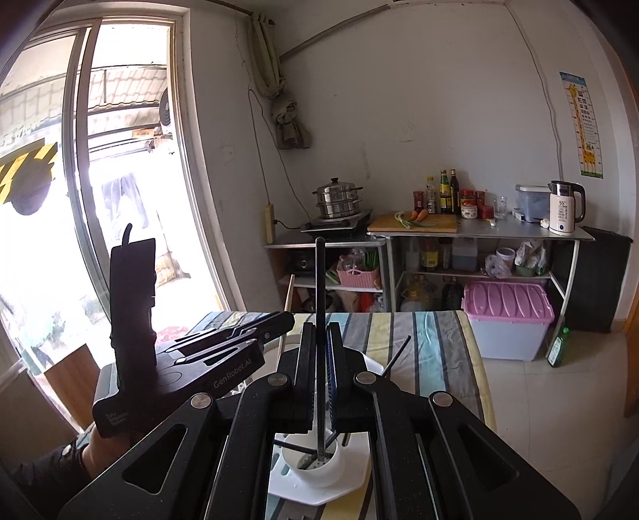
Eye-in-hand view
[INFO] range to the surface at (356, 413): 0.07 meters
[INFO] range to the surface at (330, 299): 1.63 meters
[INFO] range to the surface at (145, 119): 2.01 meters
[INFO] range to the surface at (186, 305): 2.58 meters
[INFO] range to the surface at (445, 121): 1.11 meters
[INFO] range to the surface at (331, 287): 1.40 meters
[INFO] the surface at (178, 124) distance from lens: 1.01 meters
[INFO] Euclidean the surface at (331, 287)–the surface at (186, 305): 2.03 meters
